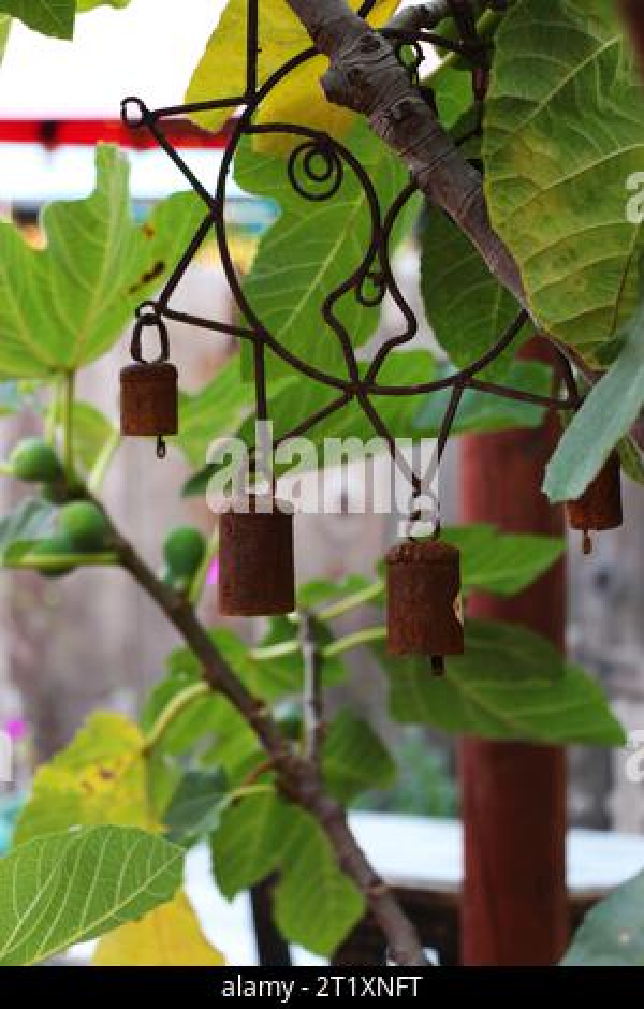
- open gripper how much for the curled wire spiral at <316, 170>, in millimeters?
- 29 mm
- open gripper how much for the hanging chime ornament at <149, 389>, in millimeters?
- 27 mm
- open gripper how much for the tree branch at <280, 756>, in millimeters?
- 18 mm
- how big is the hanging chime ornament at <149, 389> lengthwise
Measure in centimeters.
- 7.0 cm
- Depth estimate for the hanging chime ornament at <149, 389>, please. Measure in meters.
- 1.196 m
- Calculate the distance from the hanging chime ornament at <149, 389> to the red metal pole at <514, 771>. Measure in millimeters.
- 794 mm
